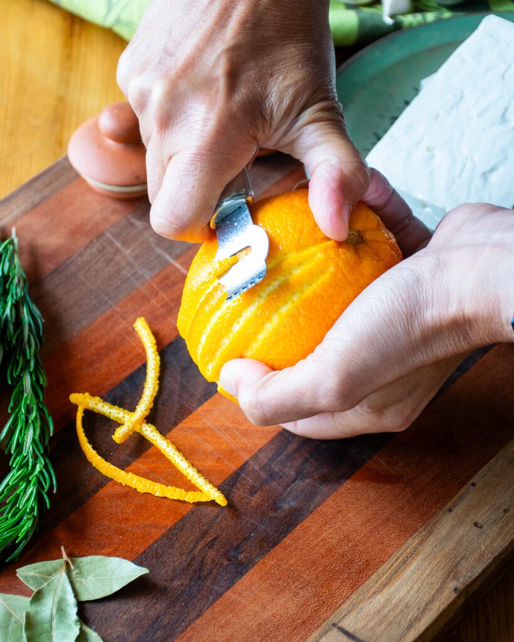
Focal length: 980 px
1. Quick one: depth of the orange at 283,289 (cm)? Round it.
34
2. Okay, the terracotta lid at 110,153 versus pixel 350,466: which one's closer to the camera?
pixel 350,466
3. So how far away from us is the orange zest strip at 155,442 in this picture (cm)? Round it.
40
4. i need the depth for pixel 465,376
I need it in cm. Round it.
41
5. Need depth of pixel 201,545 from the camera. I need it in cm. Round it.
38
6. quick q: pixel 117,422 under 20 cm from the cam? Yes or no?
No
